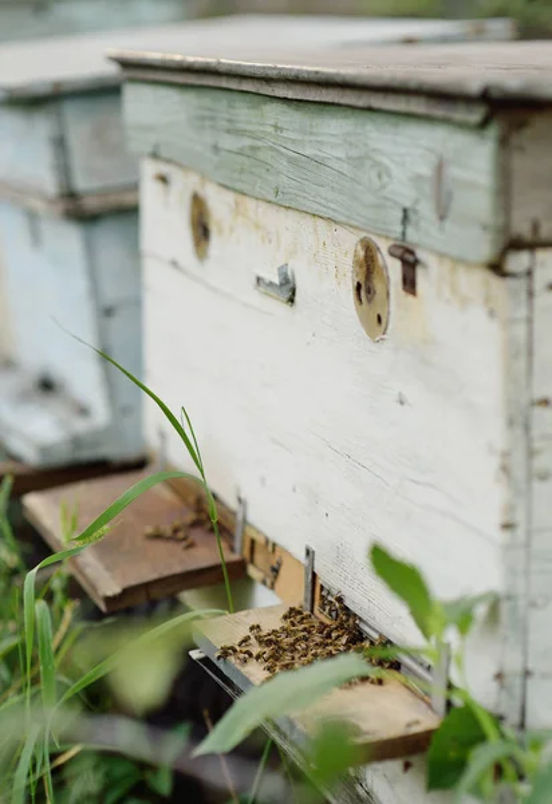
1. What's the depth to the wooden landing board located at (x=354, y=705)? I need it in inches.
42.3 inches
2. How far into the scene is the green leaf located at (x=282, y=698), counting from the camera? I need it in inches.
38.5 inches
